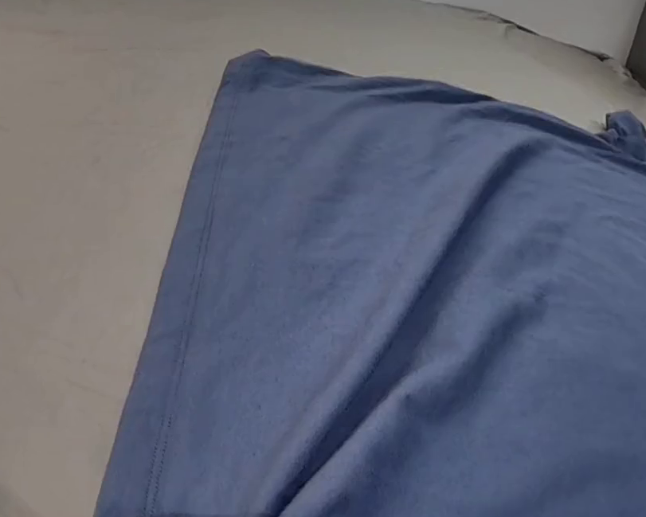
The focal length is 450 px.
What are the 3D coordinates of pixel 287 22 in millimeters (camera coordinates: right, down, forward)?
(-46, -373, 660)

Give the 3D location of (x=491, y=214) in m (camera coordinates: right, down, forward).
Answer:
(0.120, -0.033, 0.312)

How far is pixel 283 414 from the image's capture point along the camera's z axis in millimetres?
169

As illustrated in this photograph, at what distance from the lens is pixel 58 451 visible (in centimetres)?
14.0

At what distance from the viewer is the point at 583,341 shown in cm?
23.4

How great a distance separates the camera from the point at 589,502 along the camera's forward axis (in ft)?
0.523

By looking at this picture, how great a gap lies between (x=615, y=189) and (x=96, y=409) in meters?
0.487

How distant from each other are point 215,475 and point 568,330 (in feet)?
0.678

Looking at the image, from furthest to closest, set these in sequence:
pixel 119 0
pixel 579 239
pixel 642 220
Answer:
pixel 119 0 → pixel 642 220 → pixel 579 239

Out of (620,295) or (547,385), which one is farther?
(620,295)

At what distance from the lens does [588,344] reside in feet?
0.763

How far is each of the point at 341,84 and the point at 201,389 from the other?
1.189 ft

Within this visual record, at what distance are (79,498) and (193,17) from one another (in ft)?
2.320

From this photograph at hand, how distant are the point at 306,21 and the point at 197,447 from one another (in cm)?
70.5

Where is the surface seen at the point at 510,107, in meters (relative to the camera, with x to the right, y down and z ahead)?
(0.211, -0.173, 0.472)

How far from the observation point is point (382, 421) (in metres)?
0.166

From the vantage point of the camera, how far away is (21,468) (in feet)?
0.428

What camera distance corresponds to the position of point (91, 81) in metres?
0.405

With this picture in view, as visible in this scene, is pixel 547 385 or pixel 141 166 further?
pixel 141 166

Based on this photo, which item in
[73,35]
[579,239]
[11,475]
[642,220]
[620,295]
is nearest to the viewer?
[11,475]

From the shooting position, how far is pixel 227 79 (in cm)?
41.0

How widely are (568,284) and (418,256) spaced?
0.361 ft

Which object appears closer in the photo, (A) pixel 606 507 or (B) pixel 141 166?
(A) pixel 606 507
